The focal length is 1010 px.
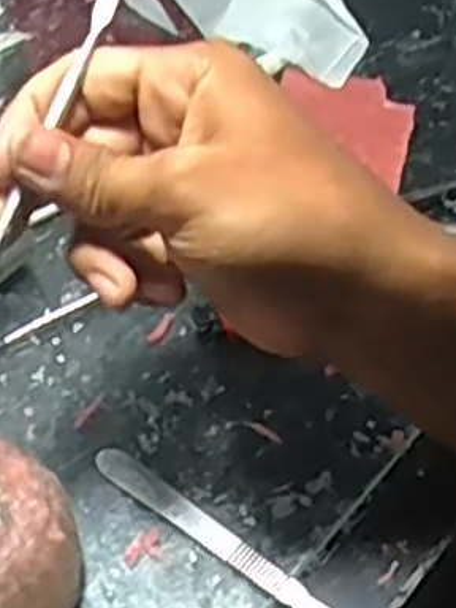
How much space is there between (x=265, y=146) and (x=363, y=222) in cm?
3.7

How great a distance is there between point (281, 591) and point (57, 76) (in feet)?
0.63

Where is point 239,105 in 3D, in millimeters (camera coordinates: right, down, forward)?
(4, -61, 313)

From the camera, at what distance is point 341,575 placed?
0.37 metres

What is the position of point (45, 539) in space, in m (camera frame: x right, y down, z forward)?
(-0.060, 0.077, 0.331)

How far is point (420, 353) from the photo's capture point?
1.072 ft

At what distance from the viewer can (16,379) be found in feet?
1.42

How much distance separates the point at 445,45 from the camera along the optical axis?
0.58 meters

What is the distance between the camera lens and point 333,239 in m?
0.30

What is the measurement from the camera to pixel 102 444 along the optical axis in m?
0.41

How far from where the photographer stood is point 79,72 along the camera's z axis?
0.33 m

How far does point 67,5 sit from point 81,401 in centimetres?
31.4

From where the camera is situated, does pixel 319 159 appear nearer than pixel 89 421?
Yes

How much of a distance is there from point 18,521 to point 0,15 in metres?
0.40

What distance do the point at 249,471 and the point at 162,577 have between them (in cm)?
5.5

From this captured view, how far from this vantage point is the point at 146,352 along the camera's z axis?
1.449 feet

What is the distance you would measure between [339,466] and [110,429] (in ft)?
0.31

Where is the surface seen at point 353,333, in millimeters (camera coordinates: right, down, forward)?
(40, 9, 322)

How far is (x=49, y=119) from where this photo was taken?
1.058ft
